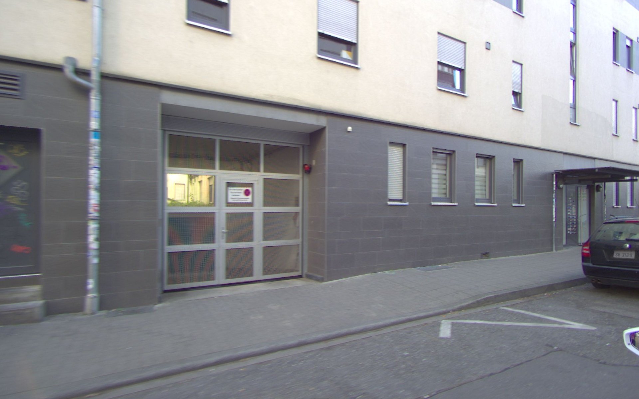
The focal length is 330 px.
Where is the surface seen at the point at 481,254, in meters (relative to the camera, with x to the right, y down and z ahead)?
(4.48, 1.43, 9.18)

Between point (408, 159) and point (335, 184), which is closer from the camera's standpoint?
point (335, 184)

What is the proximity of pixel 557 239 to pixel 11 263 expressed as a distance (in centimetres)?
1422

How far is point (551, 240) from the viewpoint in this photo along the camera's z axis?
11155mm

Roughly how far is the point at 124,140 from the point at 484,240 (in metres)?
9.01

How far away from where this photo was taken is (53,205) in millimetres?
4555

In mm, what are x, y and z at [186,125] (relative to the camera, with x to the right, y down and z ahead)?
(-2541, -1372, 6132)

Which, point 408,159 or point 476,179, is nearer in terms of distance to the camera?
point 408,159

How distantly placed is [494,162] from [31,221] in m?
10.5

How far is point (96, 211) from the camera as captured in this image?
4808mm

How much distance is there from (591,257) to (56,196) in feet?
29.9

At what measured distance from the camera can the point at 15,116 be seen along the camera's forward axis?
14.3 ft

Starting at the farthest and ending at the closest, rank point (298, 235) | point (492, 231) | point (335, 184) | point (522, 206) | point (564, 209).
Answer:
point (564, 209)
point (522, 206)
point (492, 231)
point (298, 235)
point (335, 184)

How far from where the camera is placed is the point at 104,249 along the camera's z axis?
485 centimetres

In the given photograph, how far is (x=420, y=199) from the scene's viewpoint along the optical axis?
805 cm

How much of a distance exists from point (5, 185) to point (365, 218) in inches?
237

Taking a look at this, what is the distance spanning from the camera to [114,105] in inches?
190

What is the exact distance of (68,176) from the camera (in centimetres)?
464

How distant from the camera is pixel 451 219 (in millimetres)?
8661

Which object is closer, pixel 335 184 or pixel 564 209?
pixel 335 184

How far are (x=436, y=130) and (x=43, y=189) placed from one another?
7900mm

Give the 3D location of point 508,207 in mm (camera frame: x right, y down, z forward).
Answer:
(5661, 179, 9924)

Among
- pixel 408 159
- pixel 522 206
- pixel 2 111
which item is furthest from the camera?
pixel 522 206
